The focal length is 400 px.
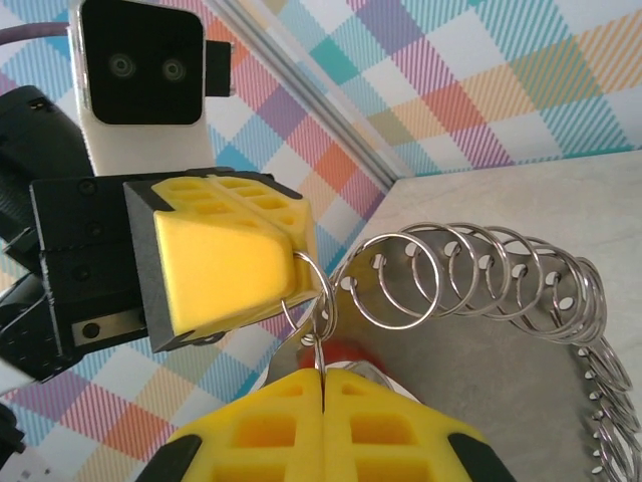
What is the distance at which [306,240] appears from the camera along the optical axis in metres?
0.102

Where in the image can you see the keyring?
(438, 277)

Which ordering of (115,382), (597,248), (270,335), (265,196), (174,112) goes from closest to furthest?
(265,196) < (174,112) < (597,248) < (115,382) < (270,335)

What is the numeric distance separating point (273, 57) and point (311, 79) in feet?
0.298

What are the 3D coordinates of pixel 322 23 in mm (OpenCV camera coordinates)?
(11, -381, 683)

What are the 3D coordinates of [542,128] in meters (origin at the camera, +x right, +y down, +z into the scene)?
(0.334, -0.169, 0.579)

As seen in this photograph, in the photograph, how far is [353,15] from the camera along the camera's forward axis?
0.625 m

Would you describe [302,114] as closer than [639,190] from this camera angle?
No

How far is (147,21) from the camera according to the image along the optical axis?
0.134 m

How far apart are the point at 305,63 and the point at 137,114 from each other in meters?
0.741

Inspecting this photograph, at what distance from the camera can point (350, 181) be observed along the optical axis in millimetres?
946

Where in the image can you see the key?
(320, 355)

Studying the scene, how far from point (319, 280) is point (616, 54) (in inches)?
20.55

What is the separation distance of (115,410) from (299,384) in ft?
2.682

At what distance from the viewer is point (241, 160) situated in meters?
0.824

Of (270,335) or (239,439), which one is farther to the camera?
(270,335)

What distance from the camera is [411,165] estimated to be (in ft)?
2.892

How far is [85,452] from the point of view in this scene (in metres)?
0.729

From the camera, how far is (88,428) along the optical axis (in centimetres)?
72.8
